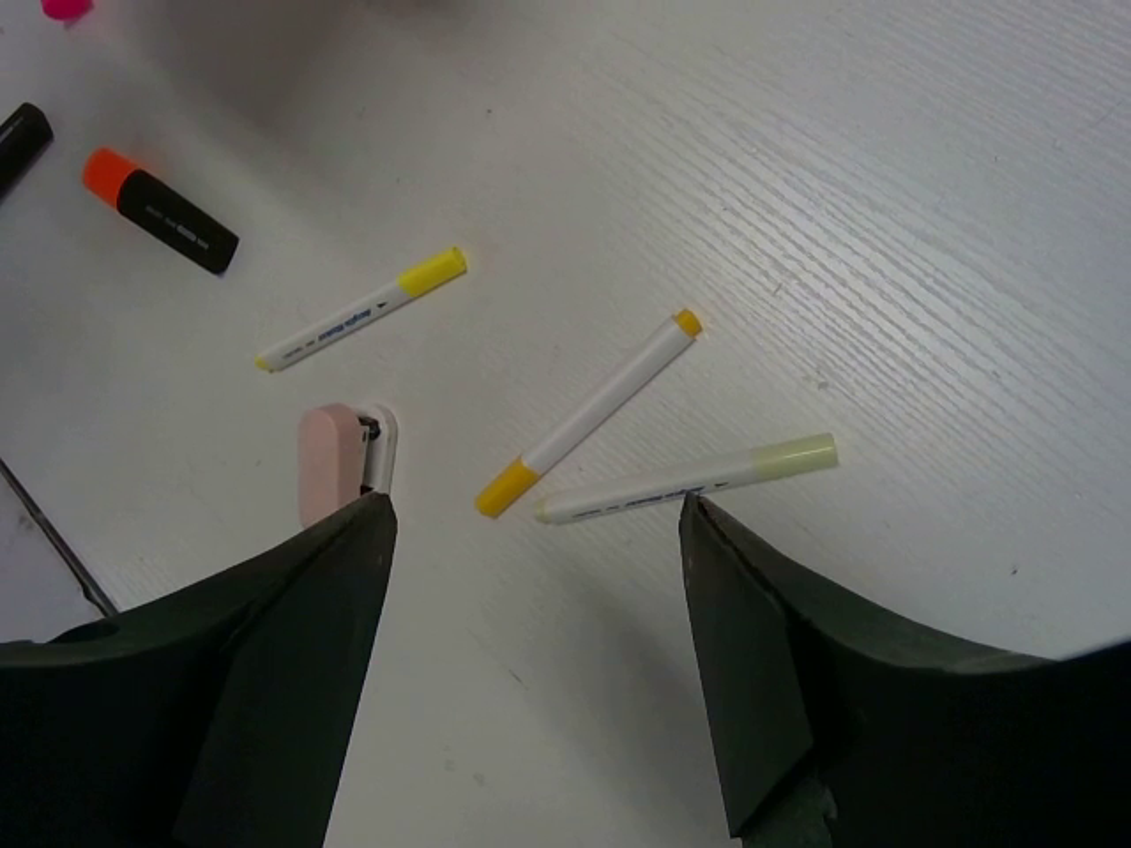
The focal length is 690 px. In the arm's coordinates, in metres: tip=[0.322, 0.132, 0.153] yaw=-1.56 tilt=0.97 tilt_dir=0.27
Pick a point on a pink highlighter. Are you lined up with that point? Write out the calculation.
Pink highlighter: pixel (347, 446)
Spot straight below the gripper: (668, 487)
Error right in the picture: about -0.132 m
Error up in the picture: about 0.016 m
Picture right, in the arm's axes = (cos(yaw), sin(yaw)) = (cos(-1.56), sin(-1.56)) = (0.011, -1.000)
Picture up, in the arm's axes = (-sin(yaw), cos(yaw)) = (1.000, 0.011)
Move = error right * picture right + error up * picture up = -0.132 * (0.011, -1.000) + 0.016 * (1.000, 0.011) = (0.015, 0.132) m
Target = tip + move = (0.322, 0.132) + (0.015, 0.132) = (0.337, 0.264) m
Distance to move = sqrt(0.015^2 + 0.132^2) = 0.133 m
Lined up (within 0.02 m)? 0.133 >= 0.02, so no
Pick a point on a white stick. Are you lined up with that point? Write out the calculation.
White stick: pixel (806, 454)
Spot straight below the gripper: (668, 487)
Error right in the picture: about 0.053 m
Error up in the picture: about 0.012 m
Picture right, in the arm's axes = (cos(yaw), sin(yaw)) = (cos(-1.56), sin(-1.56)) = (0.011, -1.000)
Picture up, in the arm's axes = (-sin(yaw), cos(yaw)) = (1.000, 0.011)
Move = error right * picture right + error up * picture up = 0.053 * (0.011, -1.000) + 0.012 * (1.000, 0.011) = (0.013, -0.053) m
Target = tip + move = (0.322, 0.132) + (0.013, -0.053) = (0.335, 0.079) m
Distance to move = sqrt(0.013^2 + (-0.053)^2) = 0.055 m
Lined up (within 0.02 m)? 0.055 >= 0.02, so no
